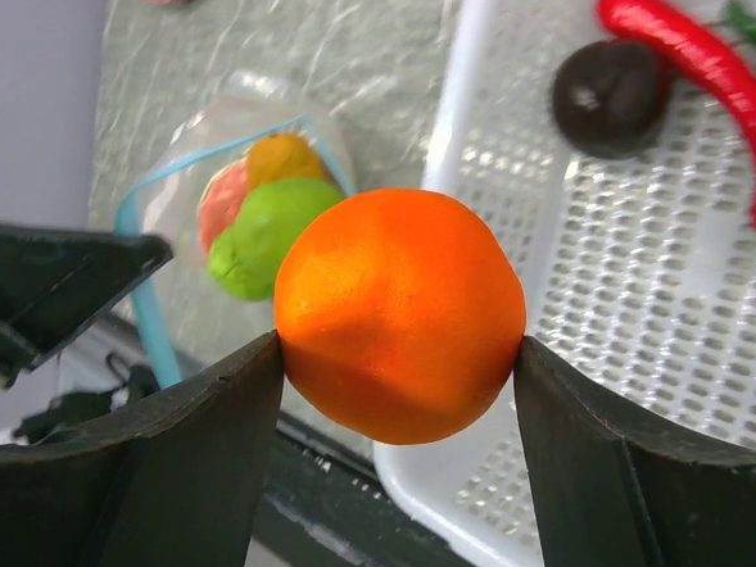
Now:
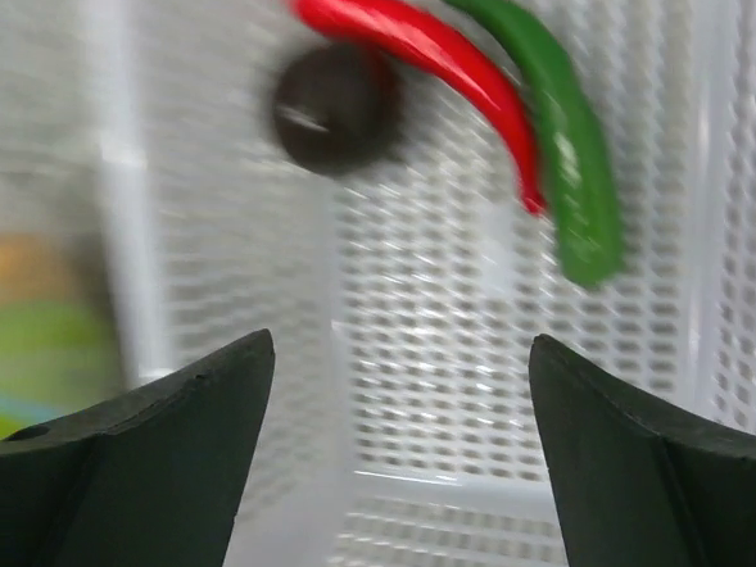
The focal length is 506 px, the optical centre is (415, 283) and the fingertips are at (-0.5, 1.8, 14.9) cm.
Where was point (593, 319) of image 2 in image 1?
out of view
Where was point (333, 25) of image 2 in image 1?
[627, 29]
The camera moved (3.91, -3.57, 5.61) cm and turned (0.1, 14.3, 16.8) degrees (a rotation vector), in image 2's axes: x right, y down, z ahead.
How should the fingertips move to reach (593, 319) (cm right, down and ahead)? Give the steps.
Match in image 1: out of view, so can't triangulate
Depth by eye ≈ 25.1 cm
Right of the camera = (x − centre x) × depth ÷ focal length = (593 − 415) × 25.1 ÷ 506 = 8.8 cm
Down from the camera = (y − centre y) × depth ÷ focal length = (319 − 283) × 25.1 ÷ 506 = 1.8 cm
From the fingertips = (right, down, depth) − fingertips = (8.8, 1.8, 25.1) − (-0.5, 1.8, 14.9) = (9.3, 0.0, 10.2) cm
Would the fingertips close on that exact spot? no
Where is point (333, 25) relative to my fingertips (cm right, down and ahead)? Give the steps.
Match in image 1: (627, 29)
Lens distortion: small
Without the rotation = (627, 29) rotated by (-0.1, -14.3, -16.8) degrees = (416, 13)
Parallax in x = 416 − 333 = 83 px
Pixels from centre = 416 − 415 = 1 px
Depth = (focal length × move right − pixels from centre × move ahead) ÷ parallax = (506 × 3.91 − 1 × 5.61) ÷ 83 = (1978.46 − 5.61) ÷ 83 = 1972.85 ÷ 83 = 23.8 cm
Right of the camera = (x − centre x) × depth ÷ focal length = (333 − 415) × 23.8 ÷ 506 = -3.9 cm
Down from the camera = (y − centre y) × depth ÷ focal length = (25 − 283) × 23.8 ÷ 506 = -12.1 cm
From the fingertips = (right, down, depth) − fingertips = (-3.9, -12.1, 23.8) − (-0.5, 1.8, 14.9) = (-3.4, -13.9, 8.9) cm
Would the fingertips close on that exact spot? no
